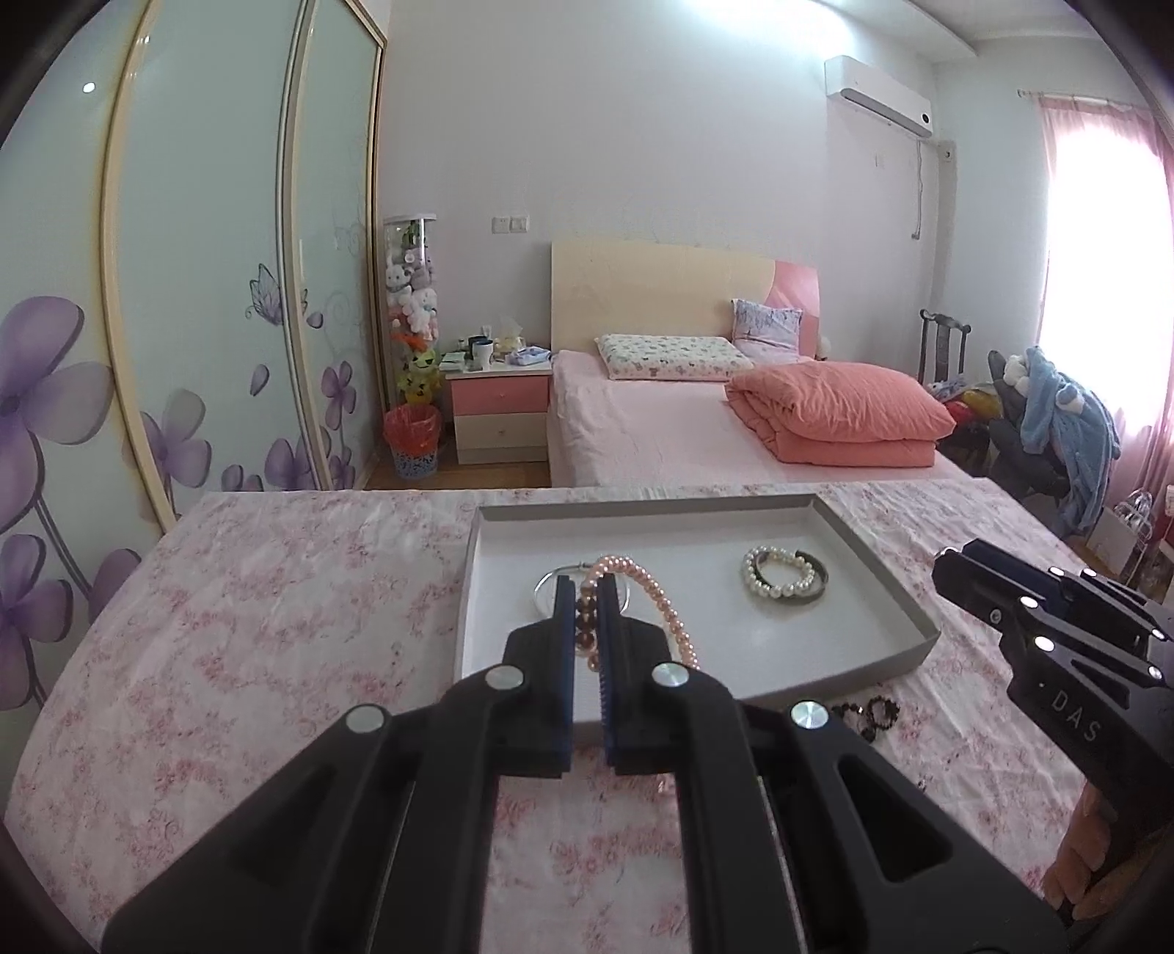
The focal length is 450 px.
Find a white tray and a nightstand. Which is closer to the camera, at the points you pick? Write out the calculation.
White tray: at (776, 654), depth ~ 27.6 cm
Nightstand: at (499, 405), depth ~ 196.8 cm
Comparison: 27.6 < 196.8
Closer to the camera: white tray
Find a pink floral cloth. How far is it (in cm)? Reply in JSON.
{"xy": [279, 610], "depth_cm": 28.6}
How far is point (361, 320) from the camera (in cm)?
182.3
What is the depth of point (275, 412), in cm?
115.9
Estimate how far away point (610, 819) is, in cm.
18.0
